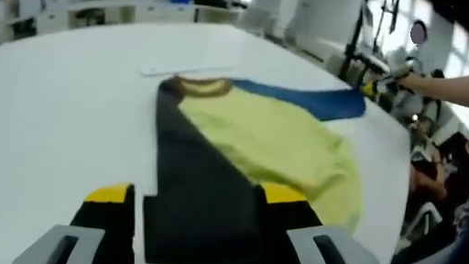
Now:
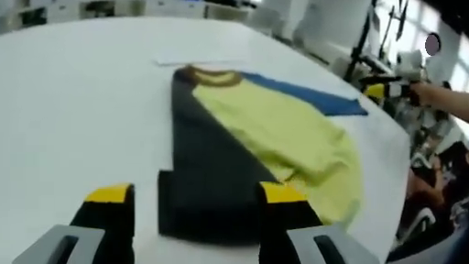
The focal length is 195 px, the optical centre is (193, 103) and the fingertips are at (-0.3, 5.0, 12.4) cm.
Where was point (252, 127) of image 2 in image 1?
[242, 141]
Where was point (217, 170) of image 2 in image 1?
[203, 194]
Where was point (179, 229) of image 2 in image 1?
[165, 258]
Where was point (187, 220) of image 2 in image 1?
[173, 248]
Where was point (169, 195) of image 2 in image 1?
[154, 222]
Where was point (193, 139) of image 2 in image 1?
[178, 160]
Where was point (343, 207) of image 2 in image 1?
[342, 222]
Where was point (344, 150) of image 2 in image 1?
[342, 160]
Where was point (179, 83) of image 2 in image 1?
[165, 96]
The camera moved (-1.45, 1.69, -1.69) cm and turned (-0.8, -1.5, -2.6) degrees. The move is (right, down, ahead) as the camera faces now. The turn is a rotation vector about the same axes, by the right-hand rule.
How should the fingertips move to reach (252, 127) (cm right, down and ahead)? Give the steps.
Same point in image 1: (242, 141)
Lens distortion: small
With the camera's turn undone = (242, 141) rotated by (0.8, 1.5, 2.6) degrees = (246, 141)
Parallax in y = 141 − 127 = 14 px
Pixels from centre = 141 − 103 = 38 px
Depth = (focal length × move down − pixels from centre × move ahead) ÷ parallax = (195 × 1.69 − 38 × (-1.69)) ÷ 14 = (329.55 − (-64.22)) ÷ 14 = 393.77 ÷ 14 = 28.1 cm
Right of the camera ≈ 8.7 cm
Down from the camera ≈ 3.6 cm
Offset = (right, down, depth) − fingertips = (8.7, 3.6, 28.1) − (-0.3, 5.0, 12.4) = (9.0, -1.4, 15.7) cm
Between the fingers? no
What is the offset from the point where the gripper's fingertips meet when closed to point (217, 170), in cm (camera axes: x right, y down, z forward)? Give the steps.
Same point in image 1: (203, 194)
Lens distortion: too large to triangulate
Depth ≈ 19.4 cm
Right of the camera ≈ 2.5 cm
Down from the camera ≈ 7.0 cm
Offset = (right, down, depth) − fingertips = (2.5, 7.0, 19.4) − (-0.3, 5.0, 12.4) = (2.8, 2.0, 7.0) cm
Between the fingers? no
